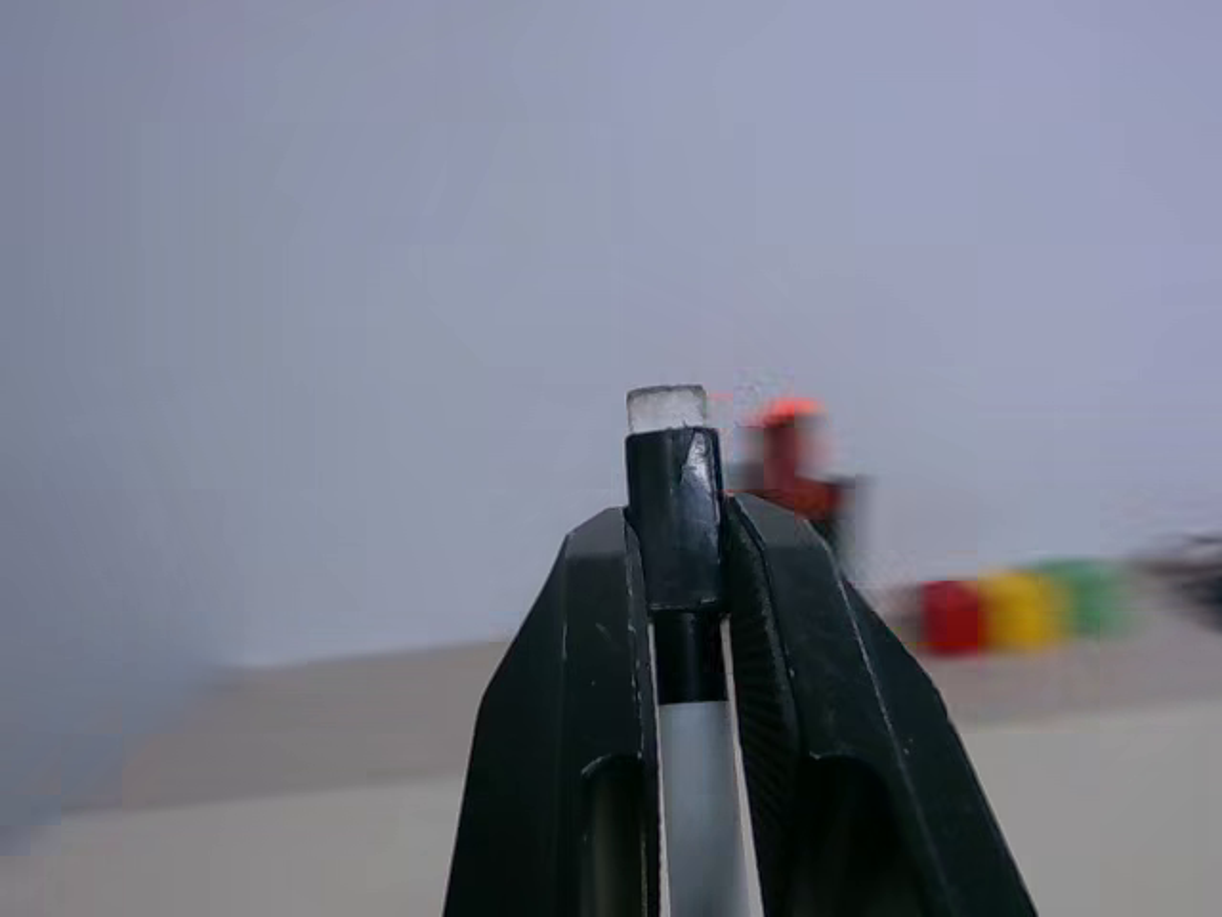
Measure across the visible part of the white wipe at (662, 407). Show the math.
True span ≈ 1.0 cm
Edges: (629, 412), (705, 402)
Span in pixels = √((705 - 629)² + (412 - 402)²) = 77 px
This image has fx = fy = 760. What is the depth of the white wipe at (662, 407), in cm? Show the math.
Distance = focal length · true span / span in pixels = 760 · 1.0 / 77 = 9.9 cm
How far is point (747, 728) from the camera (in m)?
0.076
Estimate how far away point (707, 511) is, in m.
0.096
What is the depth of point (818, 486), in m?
0.500
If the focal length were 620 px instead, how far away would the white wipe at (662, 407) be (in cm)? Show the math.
Distance = focal length · true span / span in pixels = 620 · 1.0 / 77 = 8.1 cm
